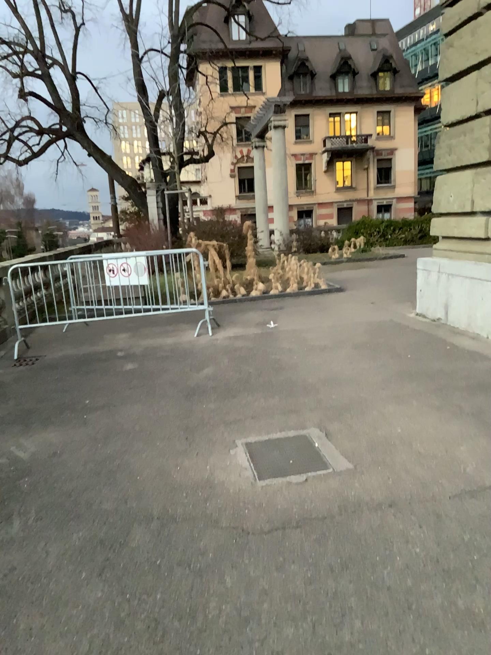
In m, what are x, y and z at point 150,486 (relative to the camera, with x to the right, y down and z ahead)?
(-0.53, 0.94, 3.08)

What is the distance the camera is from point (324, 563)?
7.40ft

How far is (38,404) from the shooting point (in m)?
4.77

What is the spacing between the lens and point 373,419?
12.3 ft

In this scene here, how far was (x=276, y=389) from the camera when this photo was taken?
15.1 ft

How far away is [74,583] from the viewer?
228cm

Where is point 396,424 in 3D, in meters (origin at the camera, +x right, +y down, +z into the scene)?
(1.01, 0.69, 3.60)

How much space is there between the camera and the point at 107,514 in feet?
9.25

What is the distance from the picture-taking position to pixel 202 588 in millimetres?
2160

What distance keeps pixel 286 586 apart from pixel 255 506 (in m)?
0.64

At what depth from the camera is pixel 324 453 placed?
3.29 meters

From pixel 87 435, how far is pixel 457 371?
3.06 metres

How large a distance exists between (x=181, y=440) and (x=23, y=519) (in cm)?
115

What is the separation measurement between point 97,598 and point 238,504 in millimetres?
853

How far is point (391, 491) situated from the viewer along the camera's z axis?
9.09 feet

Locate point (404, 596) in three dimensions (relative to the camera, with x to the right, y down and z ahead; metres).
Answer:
(0.59, 1.03, 2.02)

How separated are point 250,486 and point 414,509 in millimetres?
864
